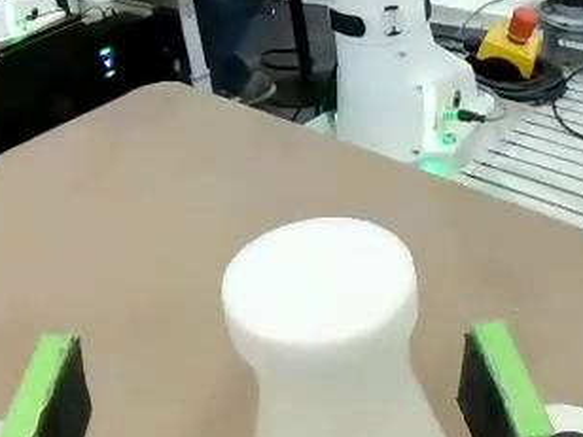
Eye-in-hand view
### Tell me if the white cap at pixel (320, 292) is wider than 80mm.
No

